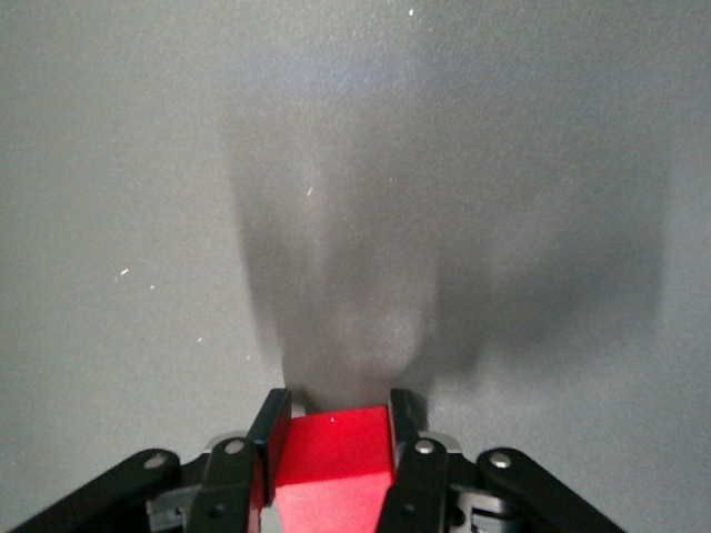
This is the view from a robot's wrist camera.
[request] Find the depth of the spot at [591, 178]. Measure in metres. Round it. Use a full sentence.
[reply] From where the picture was taken, the spot at [591, 178] is about 0.13 metres away.
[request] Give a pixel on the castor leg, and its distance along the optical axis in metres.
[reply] I don't see any castor leg in this image.
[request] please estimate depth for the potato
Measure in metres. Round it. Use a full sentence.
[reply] No potato in view, so I can't say.
